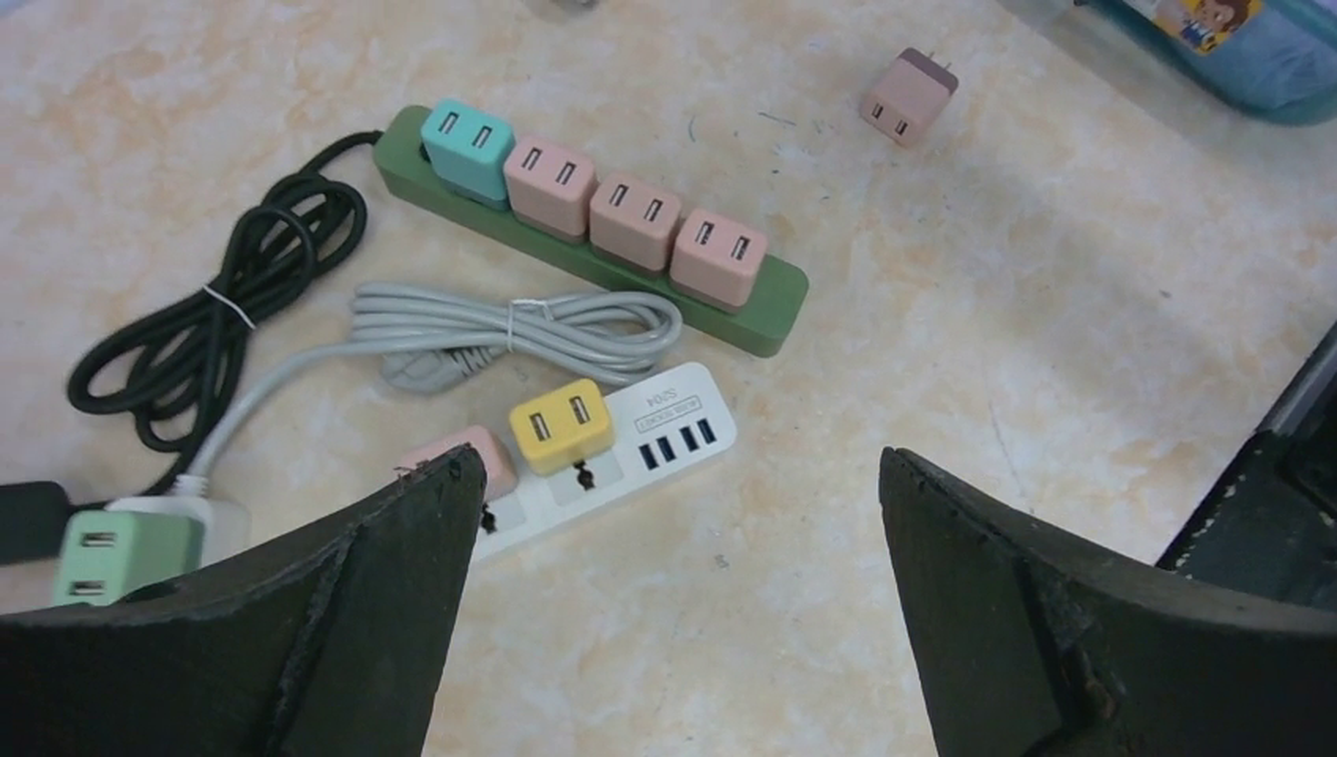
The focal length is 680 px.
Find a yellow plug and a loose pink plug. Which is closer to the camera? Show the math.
Yellow plug: at (560, 428), depth ≈ 28.5 cm
Loose pink plug: at (908, 95), depth ≈ 41.1 cm
Comparison: 28.5 < 41.1
Answer: yellow plug
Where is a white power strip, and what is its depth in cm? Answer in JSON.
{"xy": [669, 443], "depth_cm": 33.3}
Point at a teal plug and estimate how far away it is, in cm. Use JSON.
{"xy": [464, 145], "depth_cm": 32.1}
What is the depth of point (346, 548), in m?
0.09
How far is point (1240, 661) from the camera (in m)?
0.05
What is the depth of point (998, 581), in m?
0.09
